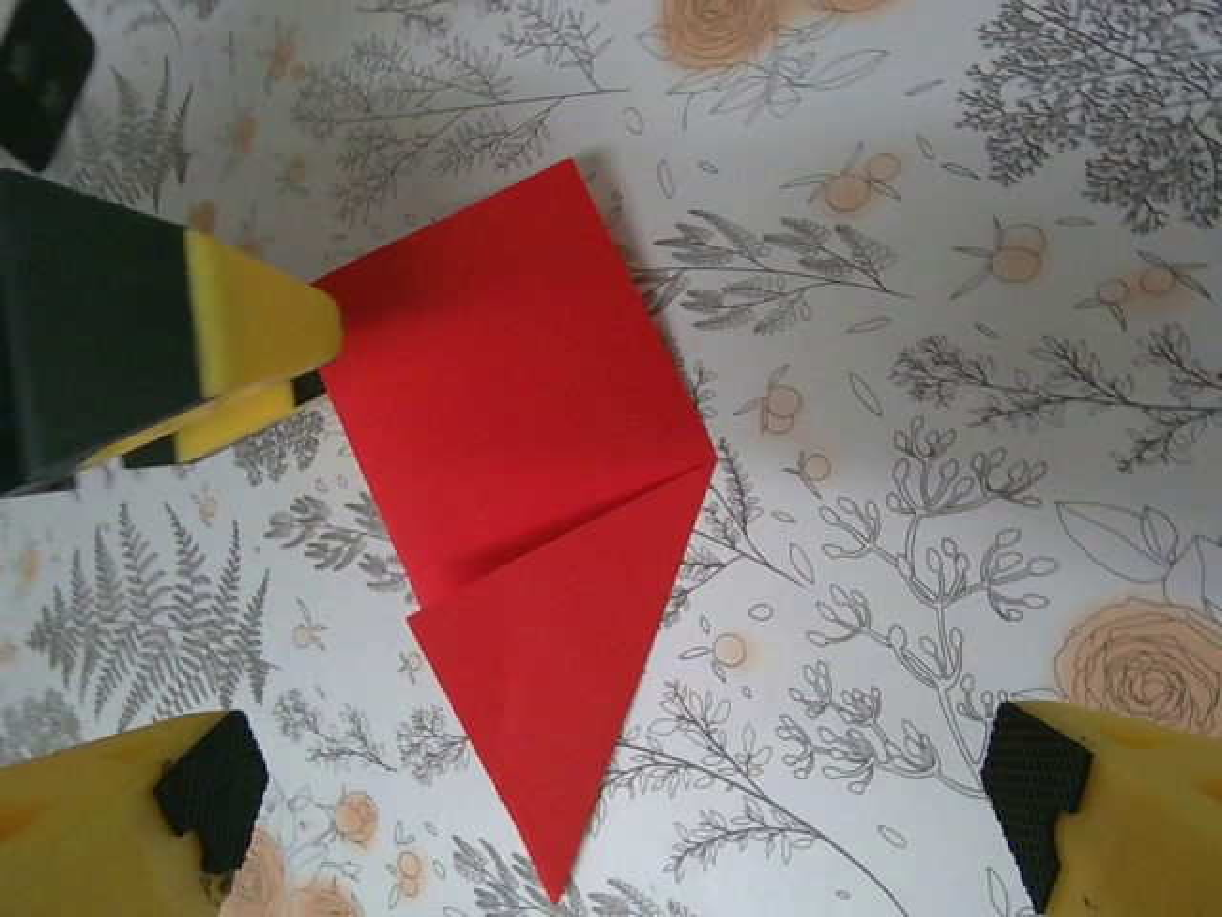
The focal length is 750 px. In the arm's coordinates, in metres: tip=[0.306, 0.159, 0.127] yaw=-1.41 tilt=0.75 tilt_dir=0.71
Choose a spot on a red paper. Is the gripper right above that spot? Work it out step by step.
Red paper: at (531, 447)
Where the gripper would land: (812, 661)
Gap right in the image ≈ -0.072 m
Gap up in the image ≈ 0.060 m
Image right, in the arm's axes = (cos(yaw), sin(yaw)) = (cos(-1.41), sin(-1.41)) = (0.160, -0.987)
Image up, in the arm's axes = (-sin(yaw), cos(yaw)) = (0.987, 0.160)
Move = gap right · image right + gap up · image up = -0.072 · (0.160, -0.987) + 0.060 · (0.987, 0.160) = (0.048, 0.081) m
Goal = tip + move = (0.306, 0.159) + (0.048, 0.081) = (0.354, 0.240) m
Length of the move = √(0.048² + 0.081²) = 0.094 m
Lined up (within 0.02 m)? 0.094 ≥ 0.02, so no
